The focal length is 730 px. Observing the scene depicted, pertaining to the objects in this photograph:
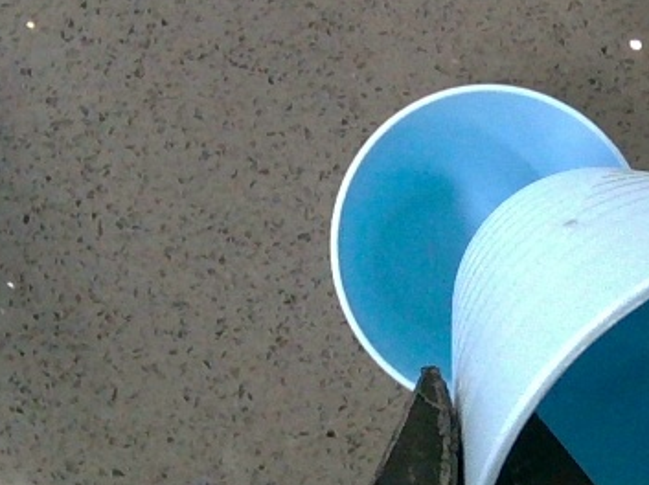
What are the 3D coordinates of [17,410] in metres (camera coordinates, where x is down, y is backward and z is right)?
(0.052, -0.237, -0.094)

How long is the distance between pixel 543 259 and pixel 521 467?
35mm

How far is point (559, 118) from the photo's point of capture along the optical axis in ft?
0.54

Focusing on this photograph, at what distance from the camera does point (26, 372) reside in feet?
0.78

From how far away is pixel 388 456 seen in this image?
0.261 ft

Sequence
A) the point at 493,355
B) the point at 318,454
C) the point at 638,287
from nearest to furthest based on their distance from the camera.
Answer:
the point at 638,287
the point at 493,355
the point at 318,454

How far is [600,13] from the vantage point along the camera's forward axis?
0.833ft

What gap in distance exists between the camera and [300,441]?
0.24 meters

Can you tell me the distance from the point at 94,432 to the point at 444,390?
0.571 feet

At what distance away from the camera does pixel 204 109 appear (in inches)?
9.72

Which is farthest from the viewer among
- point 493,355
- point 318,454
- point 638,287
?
point 318,454

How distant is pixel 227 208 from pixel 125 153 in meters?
0.04

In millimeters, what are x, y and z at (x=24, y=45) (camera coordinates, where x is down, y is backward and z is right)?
(-65, -247, -97)

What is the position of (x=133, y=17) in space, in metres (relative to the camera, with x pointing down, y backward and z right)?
(-0.075, -0.249, -0.063)

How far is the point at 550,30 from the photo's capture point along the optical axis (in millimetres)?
253

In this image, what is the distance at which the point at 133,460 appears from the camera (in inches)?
9.31

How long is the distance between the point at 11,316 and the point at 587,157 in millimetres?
180

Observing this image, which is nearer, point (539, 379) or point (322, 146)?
point (539, 379)

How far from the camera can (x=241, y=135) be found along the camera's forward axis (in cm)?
24.6

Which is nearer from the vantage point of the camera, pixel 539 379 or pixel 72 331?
pixel 539 379

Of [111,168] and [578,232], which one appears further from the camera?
[111,168]

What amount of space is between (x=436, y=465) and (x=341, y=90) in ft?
0.62

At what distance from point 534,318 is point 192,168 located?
0.582ft
